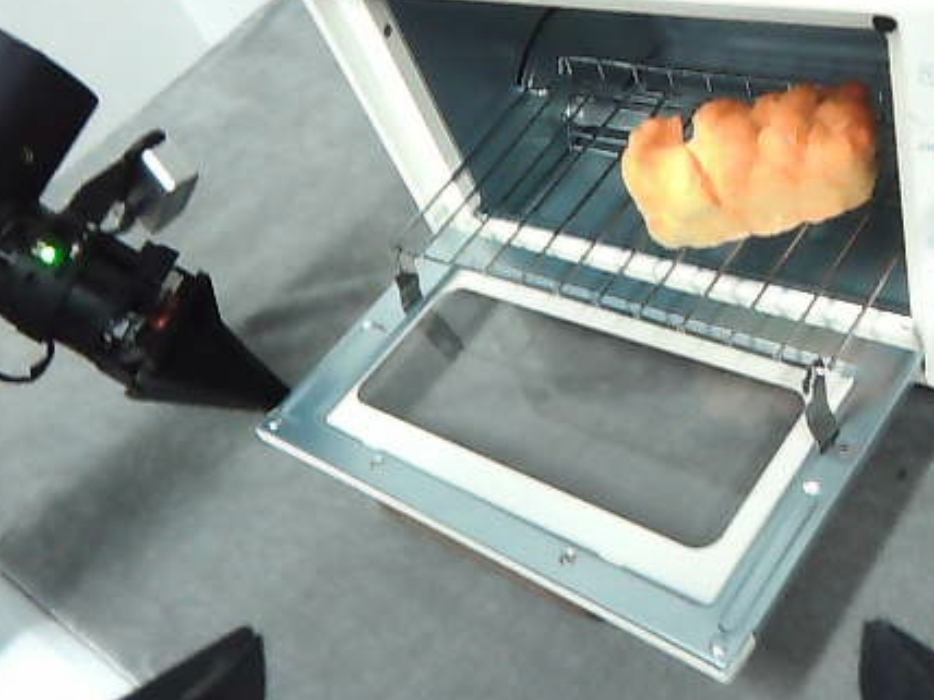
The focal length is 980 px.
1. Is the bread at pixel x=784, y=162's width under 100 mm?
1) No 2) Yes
2) Yes
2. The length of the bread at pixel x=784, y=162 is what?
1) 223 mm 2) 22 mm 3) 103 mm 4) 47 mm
3) 103 mm
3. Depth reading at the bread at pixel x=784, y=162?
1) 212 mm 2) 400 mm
2) 400 mm
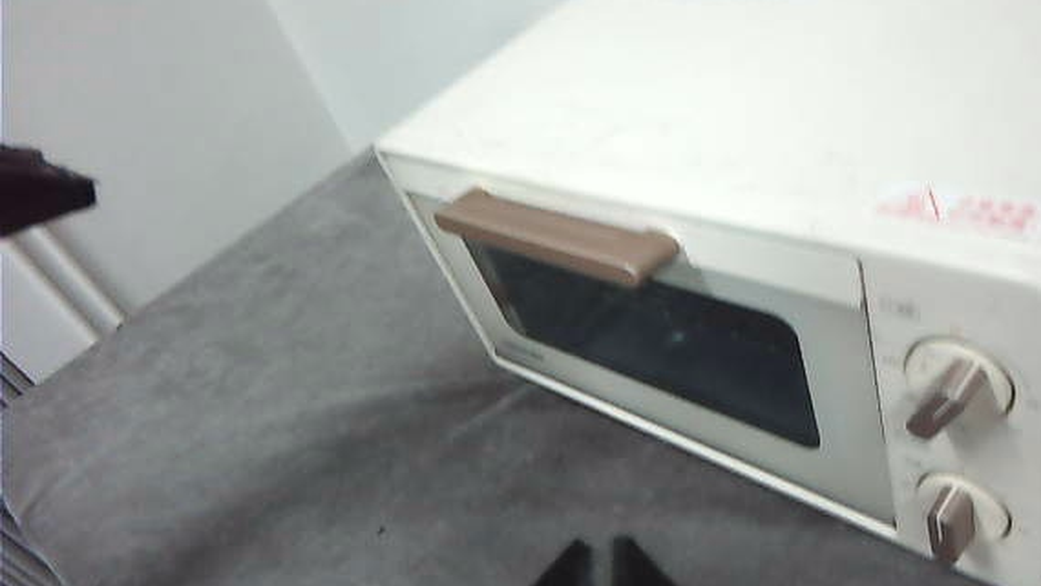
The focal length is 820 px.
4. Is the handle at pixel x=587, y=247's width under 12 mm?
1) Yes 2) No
2) No
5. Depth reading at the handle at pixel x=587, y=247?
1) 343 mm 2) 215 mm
1) 343 mm
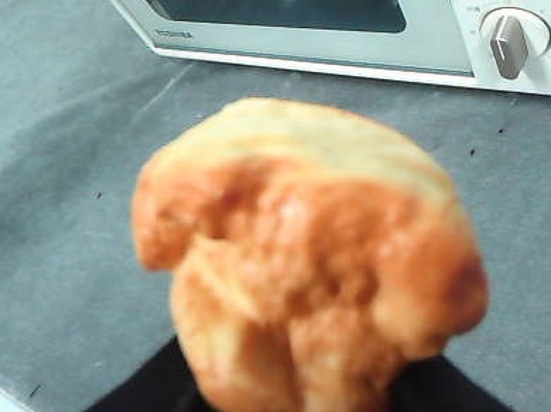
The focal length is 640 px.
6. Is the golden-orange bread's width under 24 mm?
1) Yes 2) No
2) No
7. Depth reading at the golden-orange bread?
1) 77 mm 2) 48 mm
1) 77 mm
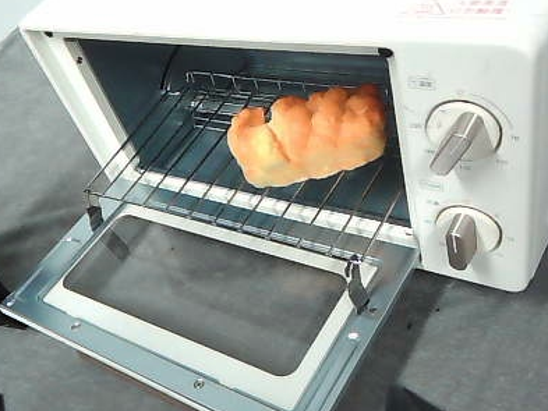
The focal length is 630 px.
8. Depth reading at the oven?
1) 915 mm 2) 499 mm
2) 499 mm
